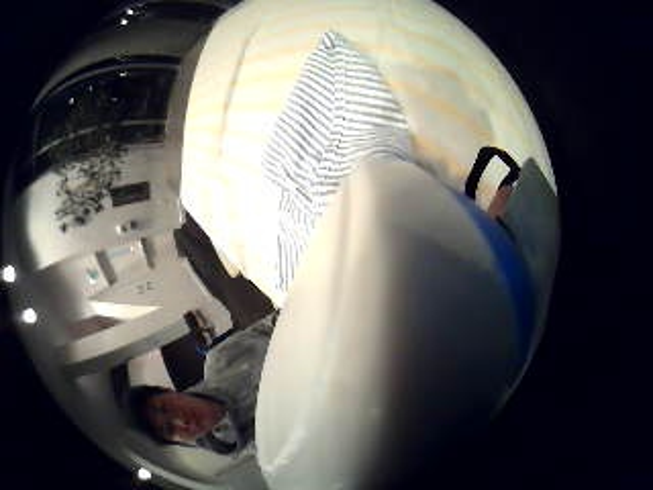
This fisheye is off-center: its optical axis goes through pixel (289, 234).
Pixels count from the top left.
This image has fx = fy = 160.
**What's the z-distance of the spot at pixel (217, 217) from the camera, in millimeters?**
461 millimeters.

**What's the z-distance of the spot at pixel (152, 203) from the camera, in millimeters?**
2211 millimeters.

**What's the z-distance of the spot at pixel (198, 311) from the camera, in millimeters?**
2477 millimeters.

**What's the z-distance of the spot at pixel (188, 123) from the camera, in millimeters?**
465 millimeters.

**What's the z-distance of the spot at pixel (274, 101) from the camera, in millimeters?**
239 millimeters.

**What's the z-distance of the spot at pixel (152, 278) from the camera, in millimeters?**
2570 millimeters.

